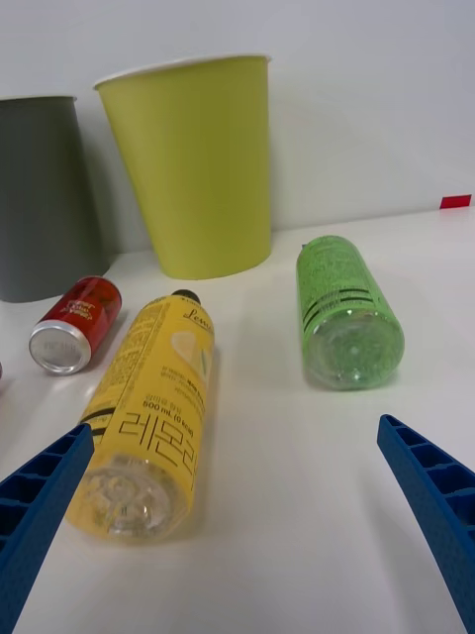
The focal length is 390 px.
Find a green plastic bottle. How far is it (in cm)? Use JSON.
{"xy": [346, 329], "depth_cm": 23.9}
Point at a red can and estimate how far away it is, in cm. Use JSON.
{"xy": [69, 335], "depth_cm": 31.7}
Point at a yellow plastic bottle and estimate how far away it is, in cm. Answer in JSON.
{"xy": [147, 421], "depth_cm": 17.5}
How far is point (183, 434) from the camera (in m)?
0.184
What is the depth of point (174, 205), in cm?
44.5
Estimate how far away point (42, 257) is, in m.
0.488
